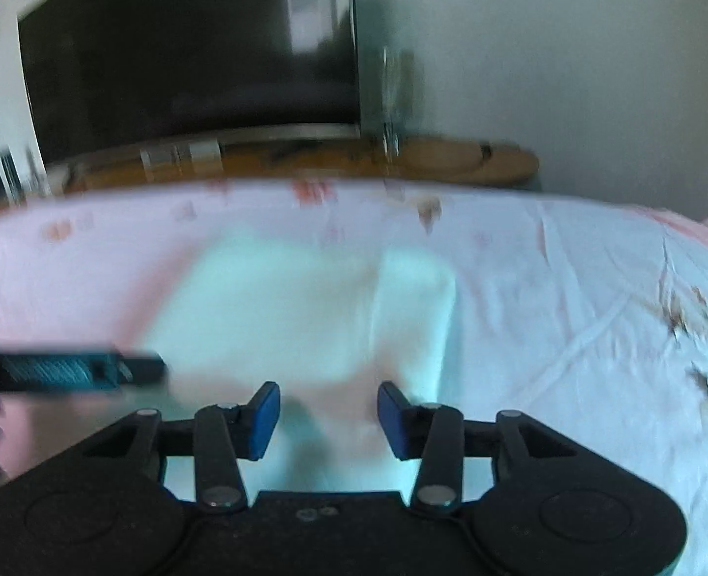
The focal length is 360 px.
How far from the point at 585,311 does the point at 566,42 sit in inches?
41.25

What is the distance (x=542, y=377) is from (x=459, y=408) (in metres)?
0.067

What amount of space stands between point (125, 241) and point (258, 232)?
0.571ft

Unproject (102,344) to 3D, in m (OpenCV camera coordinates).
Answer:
(-0.193, 0.042, 0.229)

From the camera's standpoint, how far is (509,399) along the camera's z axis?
198 millimetres

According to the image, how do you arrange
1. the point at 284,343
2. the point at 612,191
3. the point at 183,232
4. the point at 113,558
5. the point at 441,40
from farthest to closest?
the point at 612,191, the point at 441,40, the point at 183,232, the point at 284,343, the point at 113,558

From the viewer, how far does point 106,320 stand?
9.77 inches

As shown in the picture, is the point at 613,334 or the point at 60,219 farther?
the point at 60,219

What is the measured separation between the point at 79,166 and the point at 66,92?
0.294 meters

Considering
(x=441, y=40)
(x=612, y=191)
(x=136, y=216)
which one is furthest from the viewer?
(x=612, y=191)

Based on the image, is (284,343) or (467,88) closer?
(284,343)

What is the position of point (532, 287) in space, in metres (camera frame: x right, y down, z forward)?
(0.156, -0.002, 0.291)

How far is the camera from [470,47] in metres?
0.869

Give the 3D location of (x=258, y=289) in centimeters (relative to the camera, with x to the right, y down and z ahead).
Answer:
(-5.3, 0.1, 19.8)

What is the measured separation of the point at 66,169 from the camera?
0.971m

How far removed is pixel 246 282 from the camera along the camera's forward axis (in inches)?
7.93

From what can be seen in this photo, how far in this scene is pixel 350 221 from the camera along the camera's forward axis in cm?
38.6

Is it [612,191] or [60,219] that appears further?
[612,191]

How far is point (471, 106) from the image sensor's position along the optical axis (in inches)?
38.19

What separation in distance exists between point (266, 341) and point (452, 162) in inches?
31.51

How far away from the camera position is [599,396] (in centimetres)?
19.4

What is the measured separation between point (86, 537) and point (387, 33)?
1.164 m

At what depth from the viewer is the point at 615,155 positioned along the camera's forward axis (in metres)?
0.944
